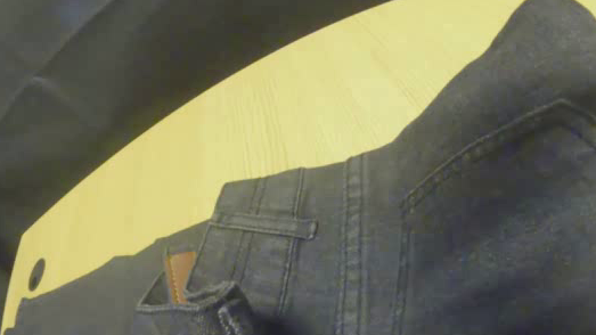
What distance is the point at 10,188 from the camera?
633 millimetres

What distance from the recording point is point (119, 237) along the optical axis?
1.088ft

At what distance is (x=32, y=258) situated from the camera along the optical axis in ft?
1.472

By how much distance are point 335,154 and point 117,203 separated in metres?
0.263

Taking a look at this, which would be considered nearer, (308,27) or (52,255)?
(52,255)

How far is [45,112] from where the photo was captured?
21.51 inches

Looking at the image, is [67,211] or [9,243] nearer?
[67,211]

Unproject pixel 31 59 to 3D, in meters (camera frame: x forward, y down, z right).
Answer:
(0.481, -0.246, -0.439)

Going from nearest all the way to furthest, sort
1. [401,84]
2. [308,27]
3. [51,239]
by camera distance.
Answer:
[401,84] → [51,239] → [308,27]

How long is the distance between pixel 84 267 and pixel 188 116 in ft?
0.748

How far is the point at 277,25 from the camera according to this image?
52.4 cm

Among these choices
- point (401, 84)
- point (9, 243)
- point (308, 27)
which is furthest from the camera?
point (9, 243)

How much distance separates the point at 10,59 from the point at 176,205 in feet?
1.637

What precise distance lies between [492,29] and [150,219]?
37.8 cm

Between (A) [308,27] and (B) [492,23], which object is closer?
(B) [492,23]

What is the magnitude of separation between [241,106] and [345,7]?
28.8cm

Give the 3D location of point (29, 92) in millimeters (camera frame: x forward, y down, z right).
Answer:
(517, -188, -468)

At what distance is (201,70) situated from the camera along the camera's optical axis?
55.6 cm

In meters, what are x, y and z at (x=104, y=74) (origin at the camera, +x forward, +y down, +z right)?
(0.530, -0.193, -0.310)

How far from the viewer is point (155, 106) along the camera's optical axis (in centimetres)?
58.4

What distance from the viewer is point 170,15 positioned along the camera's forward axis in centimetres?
48.8

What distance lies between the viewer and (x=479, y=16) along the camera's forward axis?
305 mm

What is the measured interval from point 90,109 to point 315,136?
47.5cm
